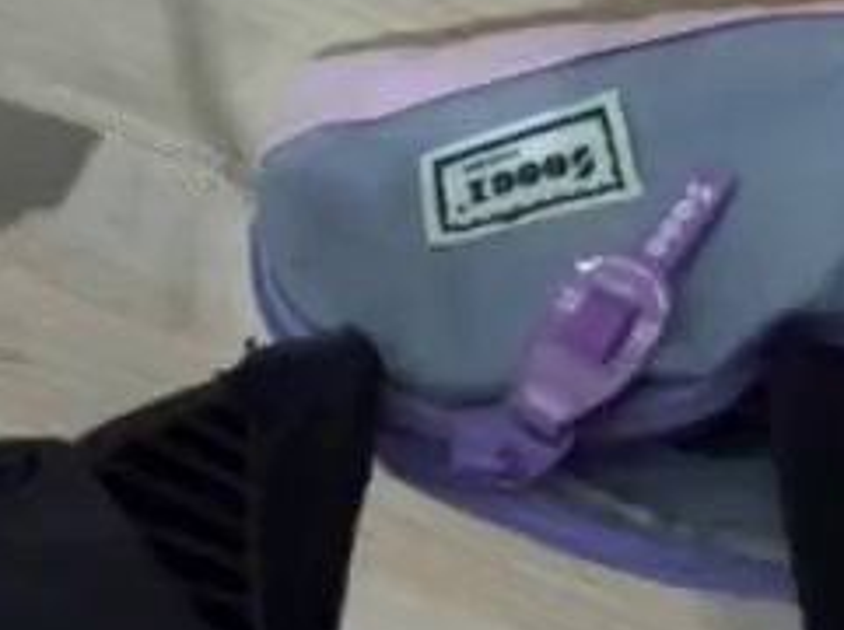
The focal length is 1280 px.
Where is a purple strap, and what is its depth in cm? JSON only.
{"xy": [597, 341], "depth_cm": 19.9}
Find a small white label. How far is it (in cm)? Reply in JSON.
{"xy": [534, 169], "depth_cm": 23.2}
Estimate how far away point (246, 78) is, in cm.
27.8
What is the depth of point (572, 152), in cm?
23.1
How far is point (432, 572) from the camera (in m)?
0.326
